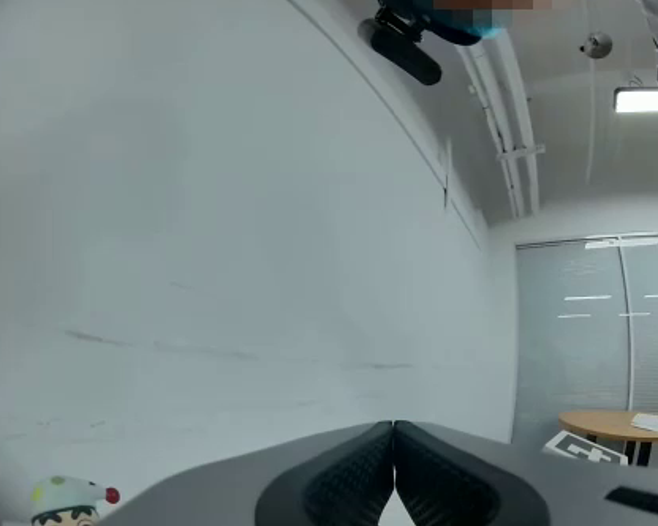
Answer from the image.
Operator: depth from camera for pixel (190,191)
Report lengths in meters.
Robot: Roughly 0.45 m
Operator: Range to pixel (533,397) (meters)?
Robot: Roughly 1.33 m
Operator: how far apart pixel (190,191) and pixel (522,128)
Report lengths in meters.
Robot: Roughly 1.98 m
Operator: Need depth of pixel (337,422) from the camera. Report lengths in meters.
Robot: Roughly 0.59 m
